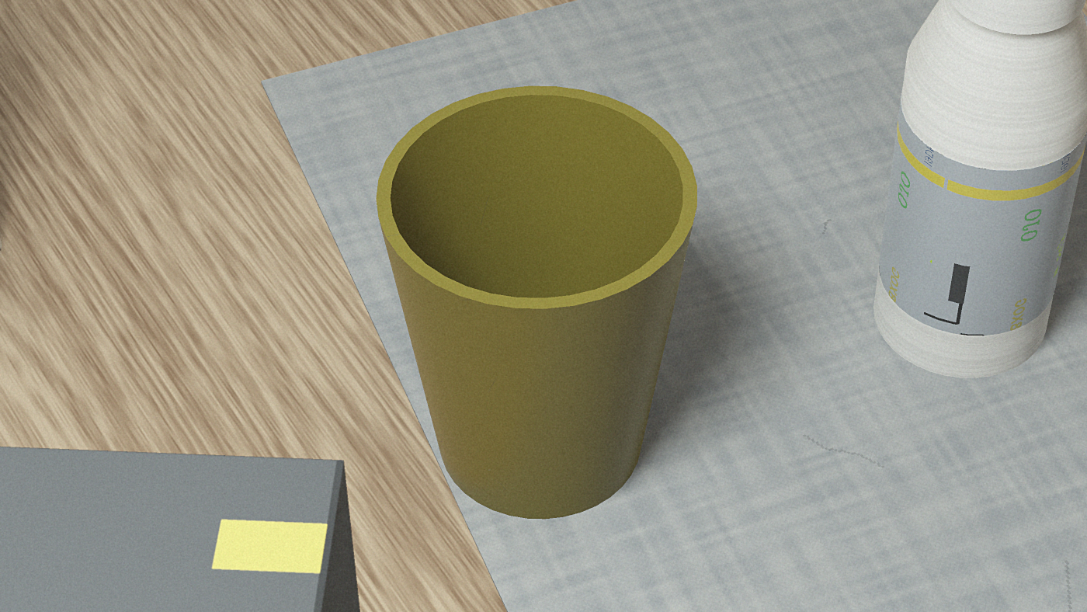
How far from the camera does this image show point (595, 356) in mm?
496

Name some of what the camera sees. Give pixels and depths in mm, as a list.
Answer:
- cup [538,231]: 547 mm

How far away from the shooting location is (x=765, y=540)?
54.0cm

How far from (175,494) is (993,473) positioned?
0.289m

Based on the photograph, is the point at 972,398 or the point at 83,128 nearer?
the point at 972,398

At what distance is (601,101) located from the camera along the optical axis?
522mm

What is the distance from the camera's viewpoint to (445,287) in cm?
48.3

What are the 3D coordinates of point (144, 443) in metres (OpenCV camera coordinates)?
(-0.094, 0.032, 0.562)

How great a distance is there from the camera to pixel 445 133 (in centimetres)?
52.1

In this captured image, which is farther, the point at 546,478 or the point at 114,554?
the point at 546,478

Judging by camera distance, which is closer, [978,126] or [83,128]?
[978,126]

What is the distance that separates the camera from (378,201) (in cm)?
50.1

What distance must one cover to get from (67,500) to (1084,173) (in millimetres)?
378

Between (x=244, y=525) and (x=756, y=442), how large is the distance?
10.65 inches

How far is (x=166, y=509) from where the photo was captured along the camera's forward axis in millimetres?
305

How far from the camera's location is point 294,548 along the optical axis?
0.987ft

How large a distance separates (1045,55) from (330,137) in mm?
206

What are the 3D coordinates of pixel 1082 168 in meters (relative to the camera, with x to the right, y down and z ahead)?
(0.140, -0.036, 0.622)
